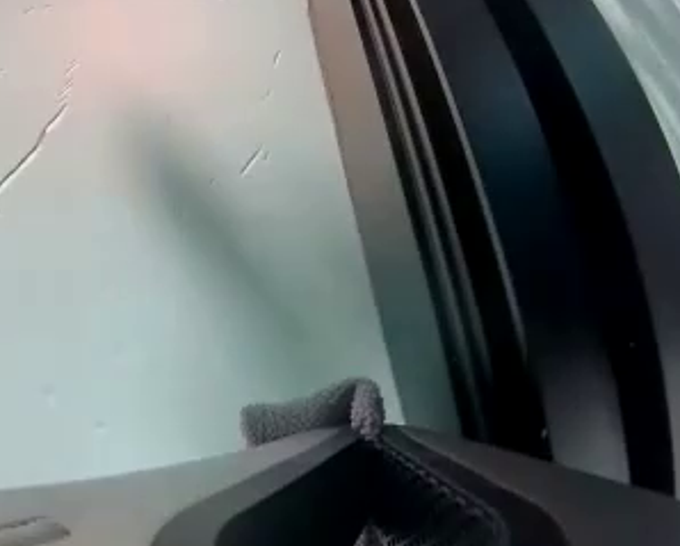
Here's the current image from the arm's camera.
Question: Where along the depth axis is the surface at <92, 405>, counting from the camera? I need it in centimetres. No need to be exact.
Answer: I'd estimate 12 centimetres.

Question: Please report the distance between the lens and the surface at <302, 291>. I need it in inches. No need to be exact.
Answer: About 6 inches.

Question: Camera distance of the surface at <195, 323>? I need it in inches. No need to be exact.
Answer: It's about 5 inches away.

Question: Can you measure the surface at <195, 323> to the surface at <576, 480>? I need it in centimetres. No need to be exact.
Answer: Somewhere around 14 centimetres.

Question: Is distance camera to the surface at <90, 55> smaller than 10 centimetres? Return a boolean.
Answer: false

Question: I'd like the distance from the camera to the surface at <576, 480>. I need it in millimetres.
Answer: Around 61 millimetres.

